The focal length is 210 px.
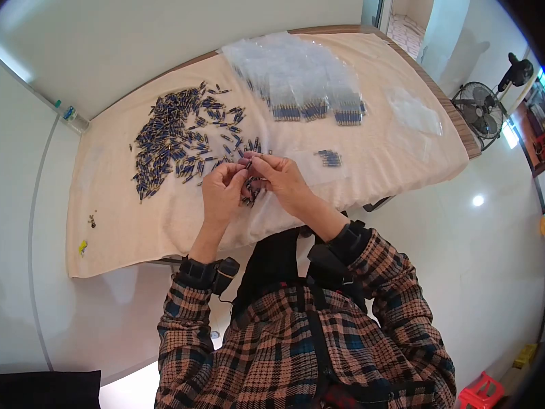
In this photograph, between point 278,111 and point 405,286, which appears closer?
point 405,286

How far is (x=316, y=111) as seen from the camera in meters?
0.45

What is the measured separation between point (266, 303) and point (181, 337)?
22.0cm

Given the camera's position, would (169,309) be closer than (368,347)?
No

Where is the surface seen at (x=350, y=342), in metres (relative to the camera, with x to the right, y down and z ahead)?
(0.109, 0.182, 0.222)

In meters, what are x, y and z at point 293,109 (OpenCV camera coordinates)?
(0.054, -0.222, 0.458)

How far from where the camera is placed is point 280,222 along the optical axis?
16.15 inches

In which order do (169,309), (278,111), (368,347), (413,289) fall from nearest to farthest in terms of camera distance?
1. (368,347)
2. (413,289)
3. (169,309)
4. (278,111)

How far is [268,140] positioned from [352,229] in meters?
0.26

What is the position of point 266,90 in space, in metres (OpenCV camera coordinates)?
(-0.009, -0.286, 0.474)

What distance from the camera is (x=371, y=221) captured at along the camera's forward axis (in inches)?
41.15

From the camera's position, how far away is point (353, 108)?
17.50 inches

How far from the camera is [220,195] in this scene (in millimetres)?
317

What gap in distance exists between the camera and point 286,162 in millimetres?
348

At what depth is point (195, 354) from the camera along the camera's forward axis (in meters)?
0.24

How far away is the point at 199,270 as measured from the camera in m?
0.32

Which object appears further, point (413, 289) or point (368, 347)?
point (413, 289)

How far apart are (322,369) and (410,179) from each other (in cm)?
41.0

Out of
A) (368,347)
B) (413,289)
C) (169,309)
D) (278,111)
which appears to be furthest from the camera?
(278,111)

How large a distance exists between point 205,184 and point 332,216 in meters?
0.21

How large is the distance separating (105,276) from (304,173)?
0.86 metres

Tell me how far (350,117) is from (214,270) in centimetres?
43.9

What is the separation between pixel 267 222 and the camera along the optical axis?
1.331 feet
